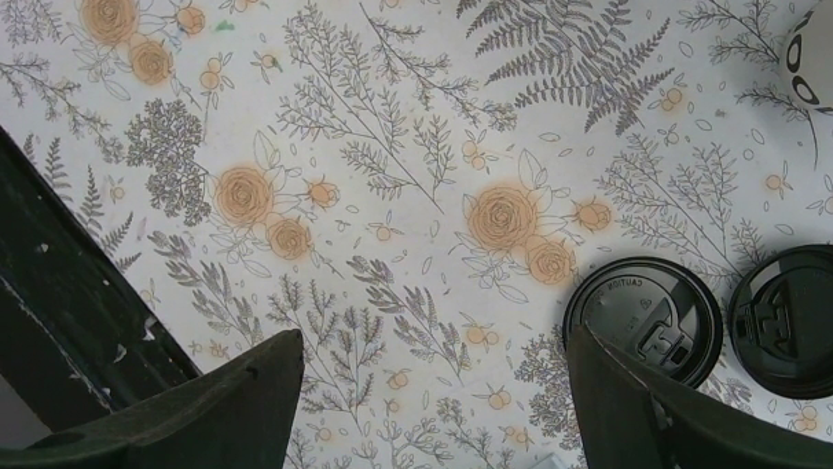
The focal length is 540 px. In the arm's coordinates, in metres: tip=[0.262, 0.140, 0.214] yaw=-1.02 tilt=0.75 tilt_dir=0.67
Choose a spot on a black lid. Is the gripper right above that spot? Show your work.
Black lid: pixel (646, 307)
Spot straight below the gripper: (474, 263)
Gap right in the picture ≈ 0.108 m
Gap up in the picture ≈ -0.025 m
Picture right, in the arm's axes = (cos(yaw), sin(yaw)) = (cos(-1.02), sin(-1.02)) = (0.523, -0.852)
Picture up, in the arm's axes = (-sin(yaw), cos(yaw)) = (0.852, 0.523)
Move = gap right × picture right + gap up × picture up = 0.108 × (0.523, -0.852) + (-0.025) × (0.852, 0.523) = (0.035, -0.105) m
Target = tip + move = (0.262, 0.140) + (0.035, -0.105) = (0.297, 0.035) m
Distance to move = √(0.035² + (-0.105)²) = 0.111 m
Lined up (within 0.02 m)? 0.111 ≥ 0.02, so no
